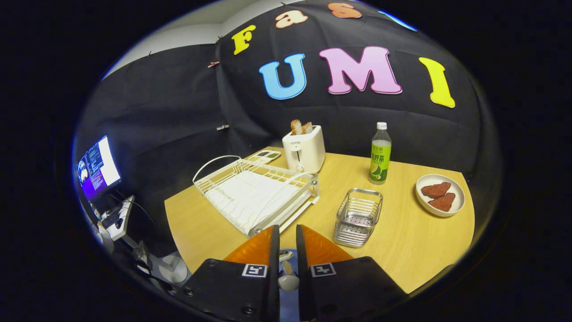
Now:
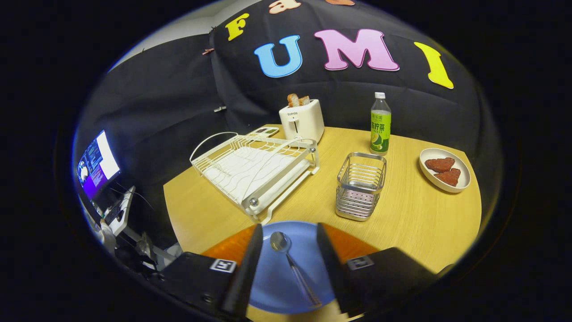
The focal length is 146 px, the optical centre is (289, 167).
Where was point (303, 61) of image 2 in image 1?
[307, 82]
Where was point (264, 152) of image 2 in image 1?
[267, 179]
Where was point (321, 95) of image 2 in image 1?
[323, 119]
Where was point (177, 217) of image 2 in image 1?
[181, 236]
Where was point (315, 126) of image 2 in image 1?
[317, 155]
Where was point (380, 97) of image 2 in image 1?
[382, 128]
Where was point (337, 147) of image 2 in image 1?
[337, 176]
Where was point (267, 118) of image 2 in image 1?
[268, 140]
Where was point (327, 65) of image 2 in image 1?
[330, 88]
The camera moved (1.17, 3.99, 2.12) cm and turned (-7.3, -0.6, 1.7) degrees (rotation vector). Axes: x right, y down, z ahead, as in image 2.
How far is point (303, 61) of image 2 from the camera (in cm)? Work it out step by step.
In image 1: (307, 82)
Lens distortion: too large to triangulate
Depth: about 52.2 cm
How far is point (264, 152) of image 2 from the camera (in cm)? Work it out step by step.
In image 1: (267, 179)
Lens distortion: small
Without the rotation = (267, 179) rotated by (7.3, 0.6, -1.7) degrees = (269, 161)
Parallax in y = 161 - 152 = 9 px, too small to triangulate
Depth: about 53.7 cm
